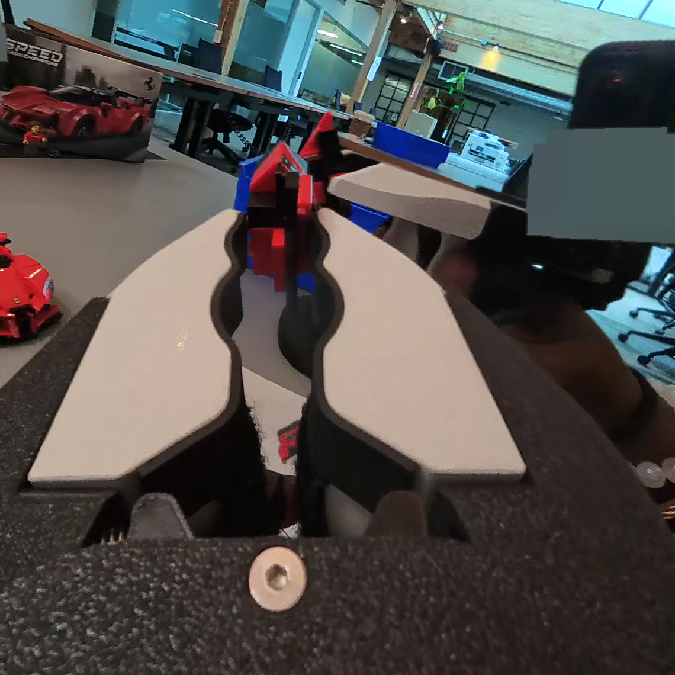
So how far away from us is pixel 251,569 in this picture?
Roughly 2.2 in.
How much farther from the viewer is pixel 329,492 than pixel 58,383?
Roughly 6.2 in.
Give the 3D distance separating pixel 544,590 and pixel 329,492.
Roughly 7.2 in.
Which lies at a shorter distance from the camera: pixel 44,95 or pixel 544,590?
Pixel 544,590.
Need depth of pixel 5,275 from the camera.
Roughly 10.4 in.
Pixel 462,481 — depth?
Roughly 2.8 in.
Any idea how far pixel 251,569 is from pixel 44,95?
Roughly 27.2 in.
